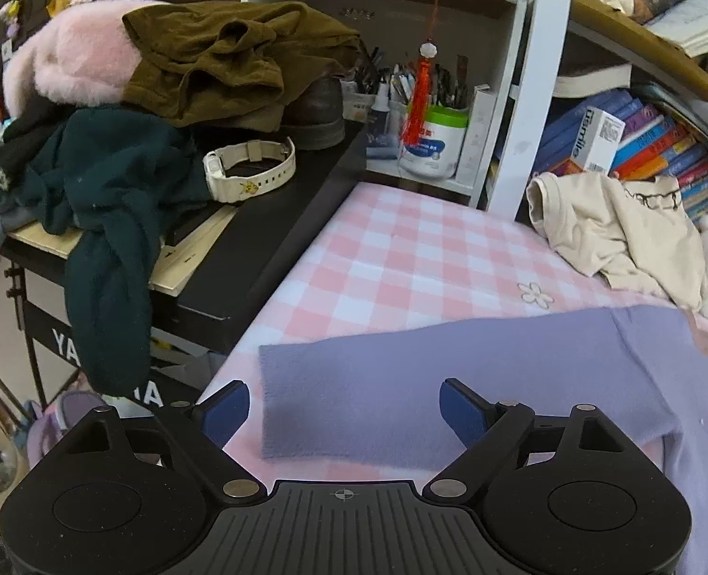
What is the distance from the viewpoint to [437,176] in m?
0.485

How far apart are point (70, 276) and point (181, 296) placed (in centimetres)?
11.2

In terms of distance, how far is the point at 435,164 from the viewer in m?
0.471

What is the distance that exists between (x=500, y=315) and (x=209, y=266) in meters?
0.232

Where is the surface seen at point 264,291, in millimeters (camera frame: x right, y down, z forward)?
(-66, 2, 257)

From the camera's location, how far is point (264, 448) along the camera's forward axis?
16.2cm

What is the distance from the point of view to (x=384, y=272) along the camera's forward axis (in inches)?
11.72

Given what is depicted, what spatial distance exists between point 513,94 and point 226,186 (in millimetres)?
371

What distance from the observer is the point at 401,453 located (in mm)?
171

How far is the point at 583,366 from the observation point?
232mm

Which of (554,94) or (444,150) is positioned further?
(444,150)

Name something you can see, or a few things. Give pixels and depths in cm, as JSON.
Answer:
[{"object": "black keyboard stand", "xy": [250, 257], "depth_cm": 25.8}]

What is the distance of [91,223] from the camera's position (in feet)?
0.716

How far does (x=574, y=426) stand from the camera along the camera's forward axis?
7.7 cm

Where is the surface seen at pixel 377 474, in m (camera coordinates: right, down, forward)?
(0.012, 0.094, 0.162)

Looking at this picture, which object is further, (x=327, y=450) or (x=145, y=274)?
(x=145, y=274)

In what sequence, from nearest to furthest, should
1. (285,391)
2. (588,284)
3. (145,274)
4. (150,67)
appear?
(285,391)
(145,274)
(150,67)
(588,284)

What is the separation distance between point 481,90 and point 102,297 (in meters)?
0.497
